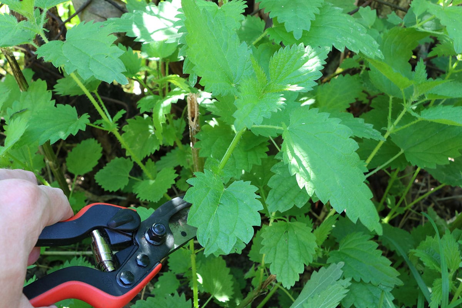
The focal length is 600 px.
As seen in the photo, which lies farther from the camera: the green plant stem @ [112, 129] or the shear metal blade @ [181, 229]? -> green plant stem
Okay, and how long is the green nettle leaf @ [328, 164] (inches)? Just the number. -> 4.2
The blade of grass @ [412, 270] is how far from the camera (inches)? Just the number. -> 21.0
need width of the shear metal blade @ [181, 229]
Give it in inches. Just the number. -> 0.8
